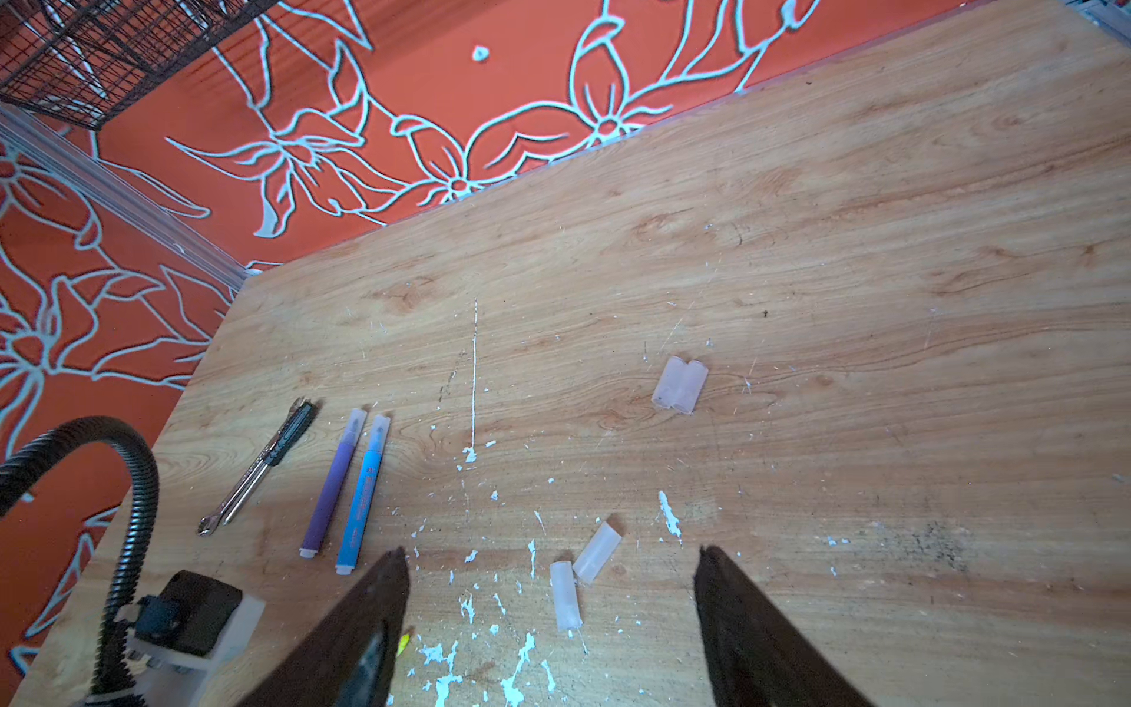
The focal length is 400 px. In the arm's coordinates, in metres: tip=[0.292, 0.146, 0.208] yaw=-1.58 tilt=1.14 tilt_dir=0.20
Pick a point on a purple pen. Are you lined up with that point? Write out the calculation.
Purple pen: pixel (333, 490)
Spot straight below the gripper: (685, 613)
Gap right in the image ≈ -0.313 m
Gap up in the image ≈ 0.106 m
Image right, in the arm's axes = (cos(yaw), sin(yaw)) = (cos(-1.58), sin(-1.58)) = (-0.009, -1.000)
Image up, in the arm's axes = (-sin(yaw), cos(yaw)) = (1.000, -0.009)
Move = gap right · image right + gap up · image up = -0.313 · (-0.009, -1.000) + 0.106 · (1.000, -0.009) = (0.109, 0.312) m
Goal = tip + move = (0.292, 0.146) + (0.109, 0.312) = (0.401, 0.458) m
Length of the move = √(0.109² + 0.312²) = 0.330 m
Lined up (within 0.02 m)? 0.330 ≥ 0.02, so no
